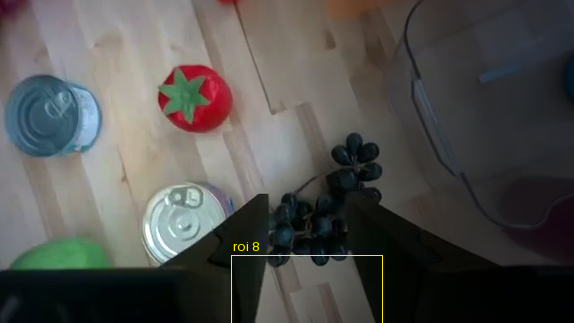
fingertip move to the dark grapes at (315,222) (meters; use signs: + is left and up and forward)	[-0.017, -0.090, 0.131]
